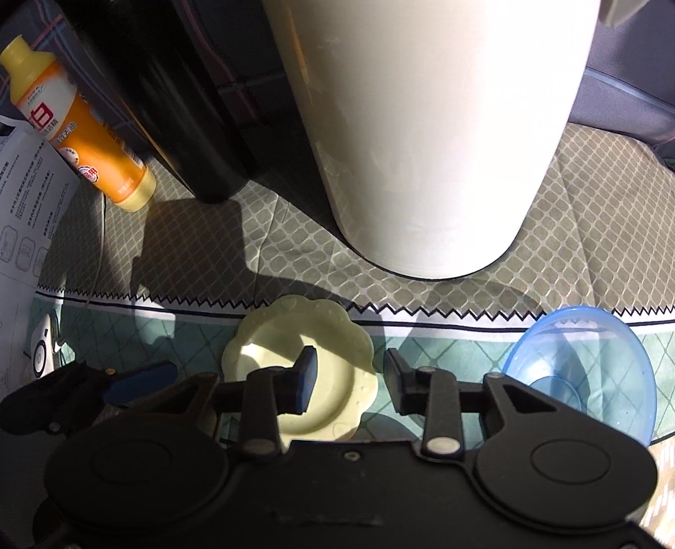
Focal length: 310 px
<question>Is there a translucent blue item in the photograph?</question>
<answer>Yes, there is.</answer>
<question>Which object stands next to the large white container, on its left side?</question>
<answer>A black cylindrical object stands to the left of the large white container.</answer>
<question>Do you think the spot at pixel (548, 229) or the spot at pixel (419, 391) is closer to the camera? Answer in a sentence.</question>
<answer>The spot at pixel (419, 391) is nearer.</answer>
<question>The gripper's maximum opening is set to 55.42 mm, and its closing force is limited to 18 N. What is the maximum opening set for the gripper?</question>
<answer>55.42 mm</answer>
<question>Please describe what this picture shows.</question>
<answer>A black gripper is positioned above a scalloped pale dish on a patterned cloth, with a blue translucent bowl, a large white container, a black cylinder and an orange and yellow bottle nearby.</answer>
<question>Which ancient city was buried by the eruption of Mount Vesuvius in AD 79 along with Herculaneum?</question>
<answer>Pompeii</answer>
